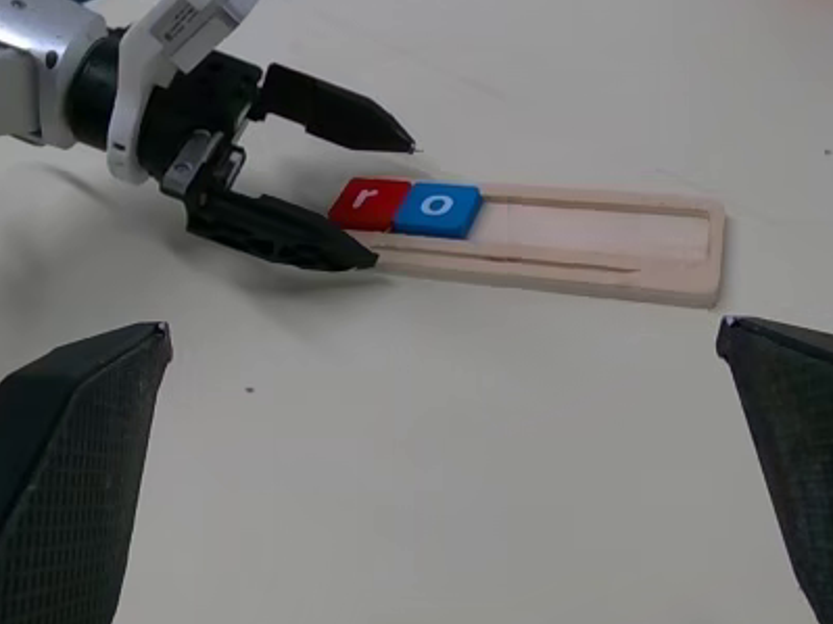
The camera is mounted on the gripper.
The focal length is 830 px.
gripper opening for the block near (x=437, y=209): 33 mm
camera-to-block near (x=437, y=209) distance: 360 mm
